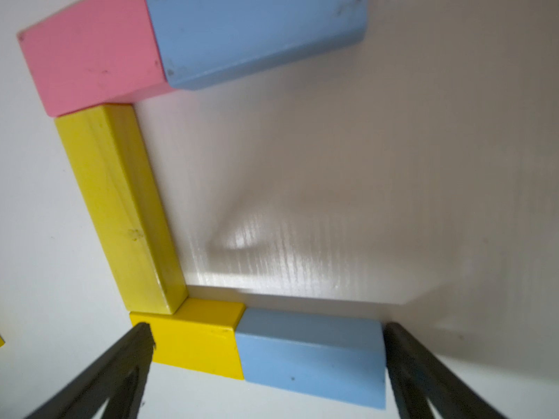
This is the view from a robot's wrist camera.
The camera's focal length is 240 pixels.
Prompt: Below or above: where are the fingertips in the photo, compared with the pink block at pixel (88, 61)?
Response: In the photo, the fingertips are below the pink block at pixel (88, 61).

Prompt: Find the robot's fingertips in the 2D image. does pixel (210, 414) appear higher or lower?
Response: Pixel (210, 414) is lower in the 2D image.

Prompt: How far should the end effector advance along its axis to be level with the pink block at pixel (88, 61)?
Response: The pink block at pixel (88, 61): 3.1 centimeters.

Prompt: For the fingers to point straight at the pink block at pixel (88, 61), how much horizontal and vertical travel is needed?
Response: Go 6.1 centimeters left and 9.4 centimeters up.

